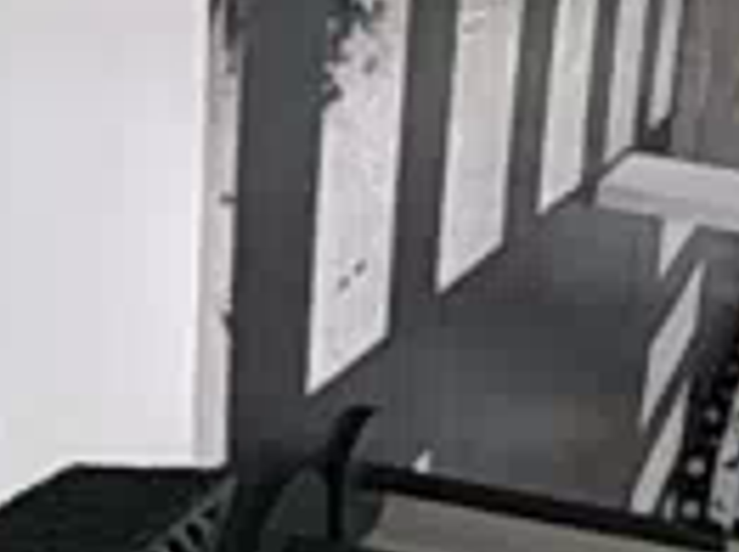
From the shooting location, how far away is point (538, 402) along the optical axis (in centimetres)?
465.8

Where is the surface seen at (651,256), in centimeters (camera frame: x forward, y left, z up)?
(648.5, -151.4, 9.9)

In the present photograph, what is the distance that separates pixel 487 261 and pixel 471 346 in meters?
0.26

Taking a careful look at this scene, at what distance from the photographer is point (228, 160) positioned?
7.249ft

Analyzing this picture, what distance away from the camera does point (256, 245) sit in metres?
2.38

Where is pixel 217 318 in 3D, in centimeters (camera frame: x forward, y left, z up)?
(229.3, 25.1, -6.9)

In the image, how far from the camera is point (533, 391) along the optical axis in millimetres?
4571

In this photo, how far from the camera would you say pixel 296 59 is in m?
2.36

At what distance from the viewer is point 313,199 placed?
2.55 meters

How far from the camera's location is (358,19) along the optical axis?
8.475 ft

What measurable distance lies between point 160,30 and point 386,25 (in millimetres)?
2162

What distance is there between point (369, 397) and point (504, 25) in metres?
1.15

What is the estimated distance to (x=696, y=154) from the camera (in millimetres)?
6976

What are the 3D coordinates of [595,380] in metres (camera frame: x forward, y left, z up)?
(5.606, -1.037, -0.482)

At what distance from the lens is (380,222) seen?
2.90 m
